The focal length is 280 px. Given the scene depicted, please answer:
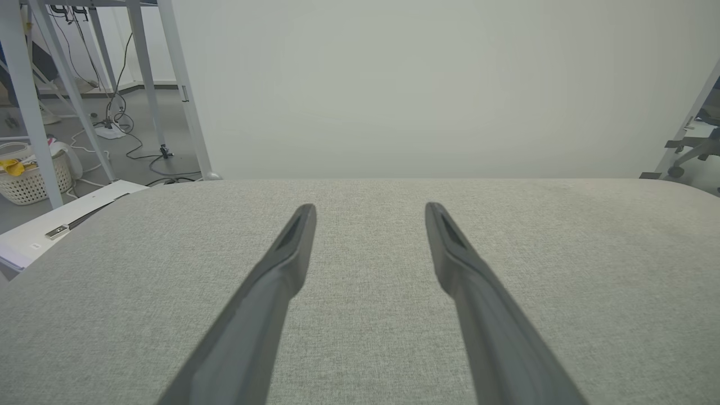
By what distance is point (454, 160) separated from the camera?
0.626 m

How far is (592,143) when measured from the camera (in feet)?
1.969

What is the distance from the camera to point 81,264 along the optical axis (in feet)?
0.839

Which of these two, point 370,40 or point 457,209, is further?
point 370,40

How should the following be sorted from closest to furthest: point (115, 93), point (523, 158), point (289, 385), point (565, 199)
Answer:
1. point (289, 385)
2. point (565, 199)
3. point (523, 158)
4. point (115, 93)

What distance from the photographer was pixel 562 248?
0.287 metres

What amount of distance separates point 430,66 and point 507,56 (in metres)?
0.146

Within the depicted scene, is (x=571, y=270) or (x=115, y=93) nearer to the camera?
(x=571, y=270)

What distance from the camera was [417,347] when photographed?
194mm

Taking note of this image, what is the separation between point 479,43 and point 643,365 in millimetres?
514

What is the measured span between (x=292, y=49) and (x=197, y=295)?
45.6 centimetres

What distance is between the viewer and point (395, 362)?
18.6 centimetres

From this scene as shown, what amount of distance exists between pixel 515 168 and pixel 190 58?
0.728 meters

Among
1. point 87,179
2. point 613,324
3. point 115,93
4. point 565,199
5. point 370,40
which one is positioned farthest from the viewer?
point 115,93

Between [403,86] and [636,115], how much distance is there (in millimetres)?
516

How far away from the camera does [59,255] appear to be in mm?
270

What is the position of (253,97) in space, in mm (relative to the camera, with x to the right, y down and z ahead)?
(-214, -198, 556)

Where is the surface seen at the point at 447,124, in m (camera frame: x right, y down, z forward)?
(0.189, -0.148, 0.582)

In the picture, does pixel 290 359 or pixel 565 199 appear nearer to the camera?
pixel 290 359

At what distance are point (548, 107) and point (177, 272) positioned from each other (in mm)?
689

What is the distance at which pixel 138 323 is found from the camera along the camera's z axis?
0.203 metres

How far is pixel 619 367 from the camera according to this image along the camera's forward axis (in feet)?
0.603

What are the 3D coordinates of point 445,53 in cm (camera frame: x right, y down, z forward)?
(16.3, -26.4, 51.1)
